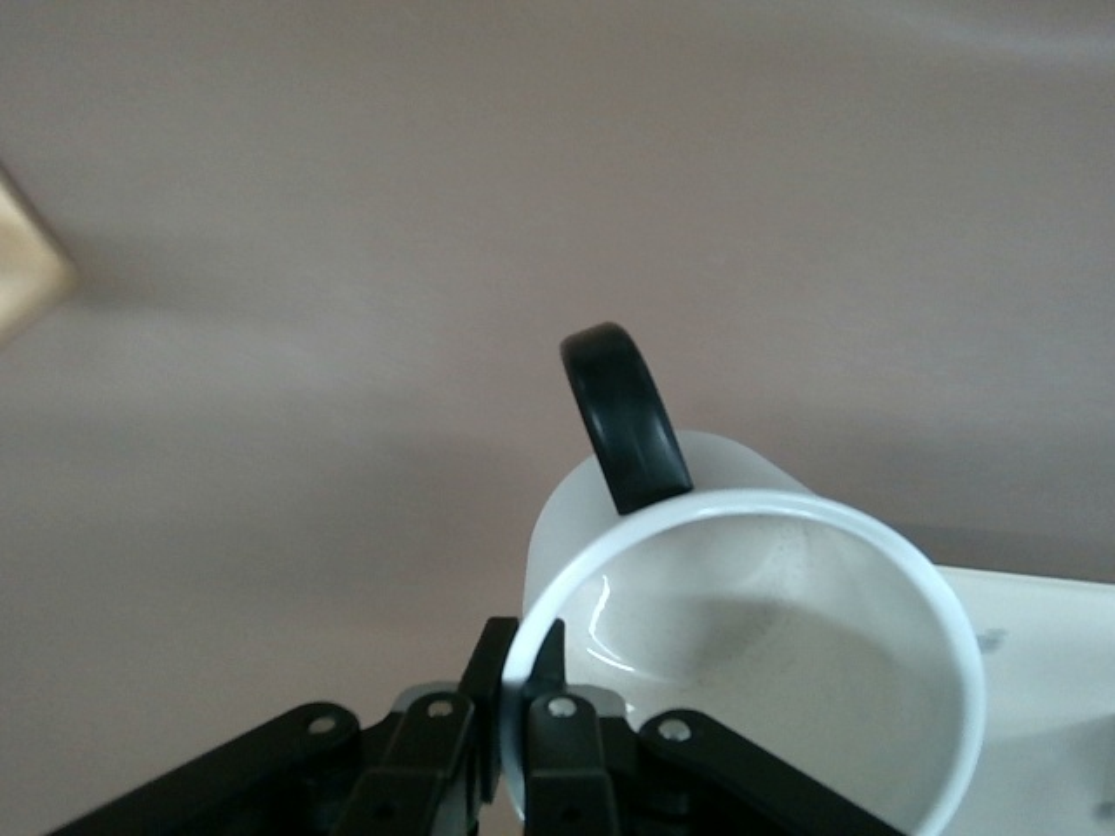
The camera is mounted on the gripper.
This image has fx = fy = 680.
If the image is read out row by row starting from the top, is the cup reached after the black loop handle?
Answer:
Yes
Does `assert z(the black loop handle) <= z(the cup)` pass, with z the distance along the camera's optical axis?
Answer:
Yes
